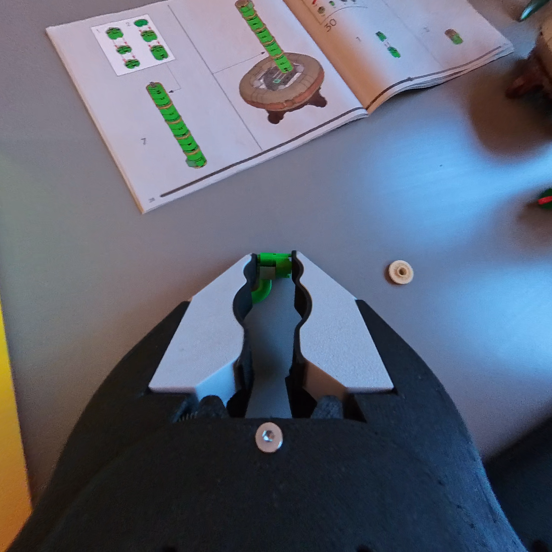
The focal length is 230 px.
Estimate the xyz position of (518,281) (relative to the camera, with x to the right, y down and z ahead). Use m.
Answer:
(0.182, 0.004, 0.174)

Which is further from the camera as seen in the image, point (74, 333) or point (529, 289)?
point (529, 289)

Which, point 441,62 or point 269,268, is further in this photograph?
point 441,62

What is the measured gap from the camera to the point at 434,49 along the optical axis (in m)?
0.220

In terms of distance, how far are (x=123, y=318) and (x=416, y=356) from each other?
151 mm

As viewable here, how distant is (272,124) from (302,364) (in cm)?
18.4

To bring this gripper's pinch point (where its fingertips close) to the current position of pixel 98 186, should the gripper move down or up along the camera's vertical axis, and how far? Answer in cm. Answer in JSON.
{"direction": "up", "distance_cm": 4.6}

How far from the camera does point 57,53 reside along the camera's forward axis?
0.177 meters

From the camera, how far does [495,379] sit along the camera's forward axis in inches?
6.08

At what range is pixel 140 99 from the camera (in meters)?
0.175

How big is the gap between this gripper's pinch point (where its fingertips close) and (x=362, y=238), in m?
0.067

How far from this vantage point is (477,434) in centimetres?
14.5

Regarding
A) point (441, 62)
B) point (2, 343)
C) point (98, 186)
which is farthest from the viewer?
point (441, 62)

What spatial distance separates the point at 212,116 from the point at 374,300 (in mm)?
183

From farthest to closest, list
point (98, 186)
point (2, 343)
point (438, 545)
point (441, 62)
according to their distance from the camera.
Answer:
point (441, 62), point (98, 186), point (2, 343), point (438, 545)

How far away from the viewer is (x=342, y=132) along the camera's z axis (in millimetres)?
190

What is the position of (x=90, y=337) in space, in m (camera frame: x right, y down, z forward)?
(-0.108, 0.036, 0.134)

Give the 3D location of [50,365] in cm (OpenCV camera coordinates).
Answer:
(-12.5, 5.0, 12.9)

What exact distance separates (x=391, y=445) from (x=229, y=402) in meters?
0.106

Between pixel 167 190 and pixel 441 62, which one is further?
pixel 441 62

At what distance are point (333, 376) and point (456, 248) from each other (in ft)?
0.556

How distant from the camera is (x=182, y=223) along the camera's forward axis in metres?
0.157

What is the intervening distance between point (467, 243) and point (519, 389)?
0.104 meters

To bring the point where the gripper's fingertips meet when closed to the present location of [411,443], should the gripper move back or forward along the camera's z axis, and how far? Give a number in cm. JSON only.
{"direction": "back", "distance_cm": 10.1}

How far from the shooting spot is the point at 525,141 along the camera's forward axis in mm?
208

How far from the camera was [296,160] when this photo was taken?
0.585 feet

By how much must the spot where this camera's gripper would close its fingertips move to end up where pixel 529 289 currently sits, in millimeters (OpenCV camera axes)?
(190, 24, 21)
